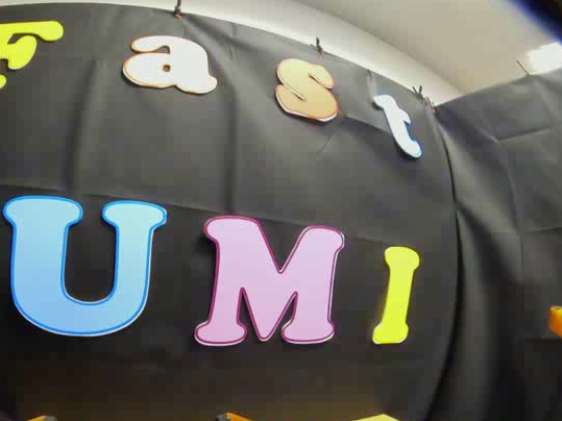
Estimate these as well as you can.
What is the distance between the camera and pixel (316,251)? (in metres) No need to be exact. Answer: Around 0.85m.
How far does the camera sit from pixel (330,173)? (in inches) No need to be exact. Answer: Around 37in.
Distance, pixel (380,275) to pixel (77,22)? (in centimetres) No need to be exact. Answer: Around 122cm.
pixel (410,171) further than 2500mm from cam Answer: Nope.
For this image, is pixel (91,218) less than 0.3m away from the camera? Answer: Nope.
